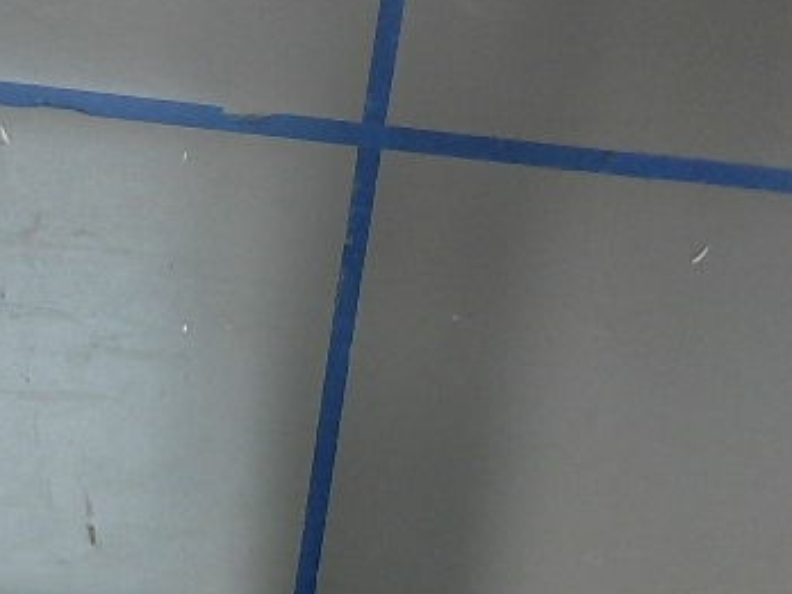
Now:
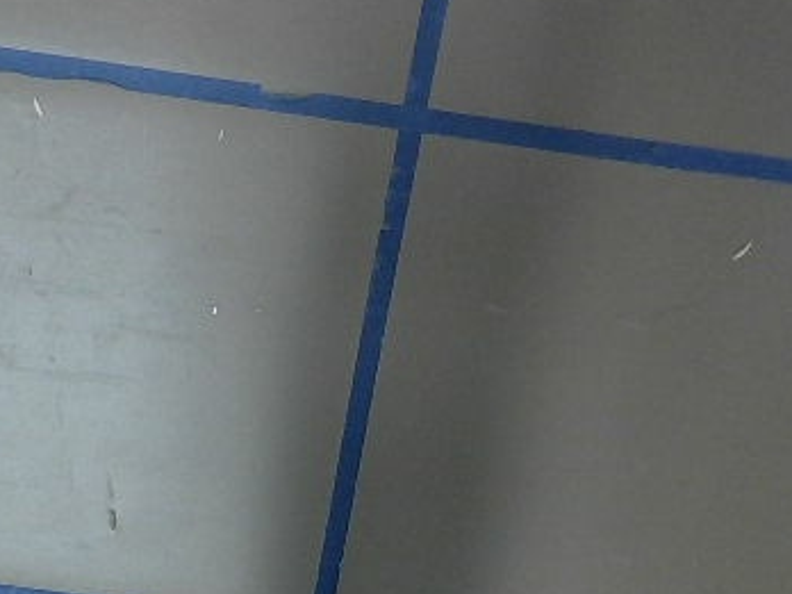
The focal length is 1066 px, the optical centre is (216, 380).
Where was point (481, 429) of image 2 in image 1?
[451, 437]
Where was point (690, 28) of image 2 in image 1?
[641, 39]
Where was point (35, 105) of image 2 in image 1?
[1, 133]
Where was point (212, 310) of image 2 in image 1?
[183, 328]
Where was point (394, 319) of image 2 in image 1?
[362, 332]
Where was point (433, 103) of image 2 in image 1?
[392, 120]
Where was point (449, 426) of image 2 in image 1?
[419, 435]
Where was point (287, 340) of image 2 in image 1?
[257, 355]
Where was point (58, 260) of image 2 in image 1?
[29, 283]
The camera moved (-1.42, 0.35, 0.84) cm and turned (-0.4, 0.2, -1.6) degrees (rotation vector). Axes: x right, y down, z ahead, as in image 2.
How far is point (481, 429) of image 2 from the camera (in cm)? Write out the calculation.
In image 1: (451, 437)
Lens distortion: small
Without the rotation = (451, 437) rotated by (0.4, -0.2, 1.6) degrees = (445, 436)
Disparity in x = 445 - 481 = -36 px
Pixels from centre = 445 - 216 = 229 px
Depth = (focal length × move right - pixels from centre × move ahead) / disparity = (1066 × (-1.42) - 229 × 0.84) / (-36) = (-1513.72 - 192.36) / (-36) = -1706.08 / (-36) = 47.4 cm
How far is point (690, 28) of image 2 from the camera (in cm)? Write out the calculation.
In image 1: (641, 39)
Lens distortion: small
Without the rotation = (641, 39) rotated by (0.4, -0.2, 1.6) degrees = (647, 43)
Disparity in x = 647 - 690 = -43 px
Pixels from centre = 647 - 216 = 431 px
Depth = (focal length × move right - pixels from centre × move ahead) / disparity = (1066 × (-1.42) - 431 × 0.84) / (-43) = (-1513.72 - 362.04) / (-43) = -1875.76 / (-43) = 43.6 cm
